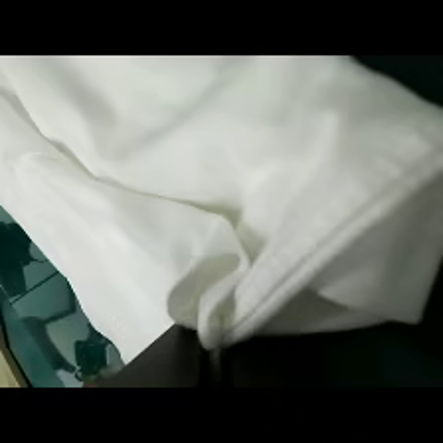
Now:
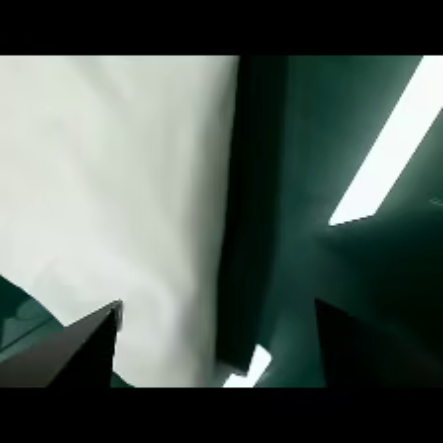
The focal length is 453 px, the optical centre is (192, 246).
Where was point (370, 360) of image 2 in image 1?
on the gripper
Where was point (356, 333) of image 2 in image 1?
on the gripper
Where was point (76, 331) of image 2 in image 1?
on the gripper
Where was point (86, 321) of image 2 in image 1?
on the gripper
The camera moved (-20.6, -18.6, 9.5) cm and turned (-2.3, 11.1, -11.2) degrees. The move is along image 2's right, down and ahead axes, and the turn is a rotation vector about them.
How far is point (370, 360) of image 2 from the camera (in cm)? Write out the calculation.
Match in image 1: it moves with the camera, so can't triangulate
Estimated depth ≈ 11.8 cm
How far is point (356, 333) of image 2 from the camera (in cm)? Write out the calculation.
Match in image 1: it moves with the camera, so can't triangulate
Estimated depth ≈ 13.1 cm
